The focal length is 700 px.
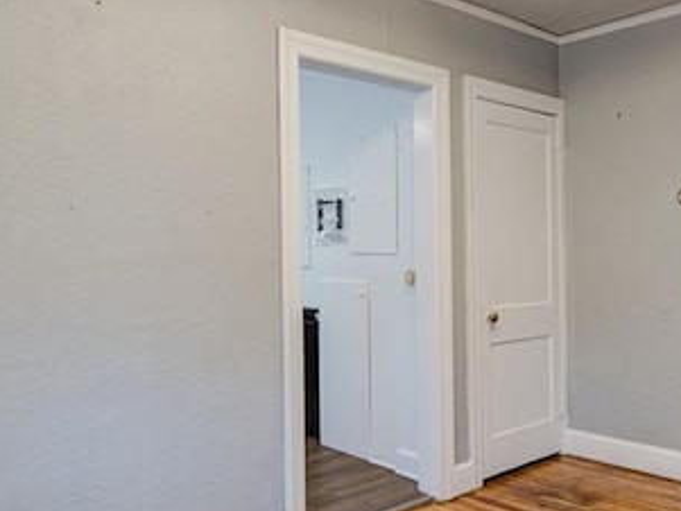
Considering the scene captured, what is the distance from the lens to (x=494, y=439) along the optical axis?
3.67 meters

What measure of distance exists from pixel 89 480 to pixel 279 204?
1.16 metres

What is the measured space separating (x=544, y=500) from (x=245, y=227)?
77.5 inches

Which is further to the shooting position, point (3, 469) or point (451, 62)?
point (451, 62)

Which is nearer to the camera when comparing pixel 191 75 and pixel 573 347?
pixel 191 75

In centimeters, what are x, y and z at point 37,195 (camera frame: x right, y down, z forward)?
(-93, -19, 237)

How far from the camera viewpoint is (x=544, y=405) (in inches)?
155

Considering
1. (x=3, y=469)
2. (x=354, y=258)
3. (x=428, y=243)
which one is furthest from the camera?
(x=354, y=258)

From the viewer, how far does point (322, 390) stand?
4491mm

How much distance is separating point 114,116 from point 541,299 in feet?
8.14

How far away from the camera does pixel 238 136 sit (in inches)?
109

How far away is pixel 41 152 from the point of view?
238cm

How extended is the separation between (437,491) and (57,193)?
86.1 inches

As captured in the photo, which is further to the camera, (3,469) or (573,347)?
(573,347)

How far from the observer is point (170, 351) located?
2.61 metres

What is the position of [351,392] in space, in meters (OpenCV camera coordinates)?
(0.09, 0.81, 4.20)

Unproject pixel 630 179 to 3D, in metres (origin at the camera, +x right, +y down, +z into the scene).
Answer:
(1.61, -0.42, 3.67)

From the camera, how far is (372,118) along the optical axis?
393cm

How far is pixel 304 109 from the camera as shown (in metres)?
4.52

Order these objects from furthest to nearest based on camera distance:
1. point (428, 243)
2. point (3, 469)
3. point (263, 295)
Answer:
point (428, 243)
point (263, 295)
point (3, 469)

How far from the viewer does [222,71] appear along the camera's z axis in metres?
2.73

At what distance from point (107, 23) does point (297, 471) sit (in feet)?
5.92

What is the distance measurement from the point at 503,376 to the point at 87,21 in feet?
8.43
